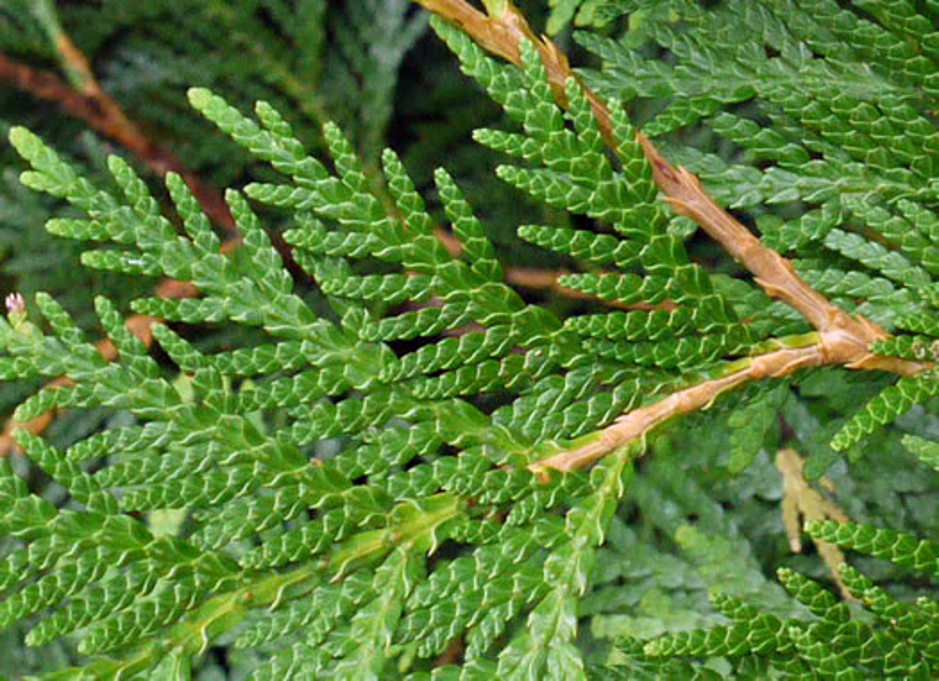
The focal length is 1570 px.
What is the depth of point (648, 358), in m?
0.131
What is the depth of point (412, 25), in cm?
20.1
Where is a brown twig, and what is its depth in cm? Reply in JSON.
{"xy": [809, 512], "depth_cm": 17.2}
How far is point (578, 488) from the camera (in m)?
0.129
